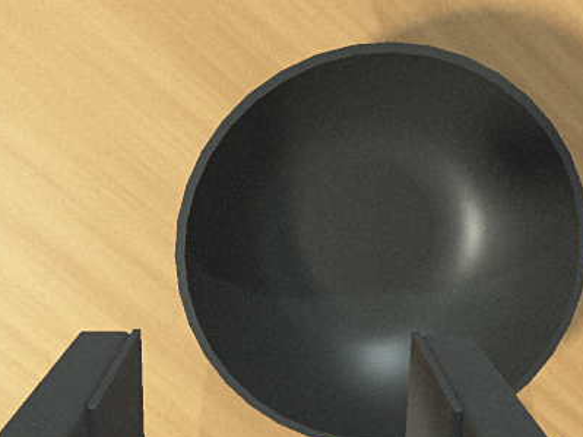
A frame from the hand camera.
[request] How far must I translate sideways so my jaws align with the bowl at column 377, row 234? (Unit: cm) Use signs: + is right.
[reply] +3.7
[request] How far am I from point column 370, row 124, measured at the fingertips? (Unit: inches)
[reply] 5.3
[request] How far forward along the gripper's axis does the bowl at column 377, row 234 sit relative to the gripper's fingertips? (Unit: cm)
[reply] 12.7
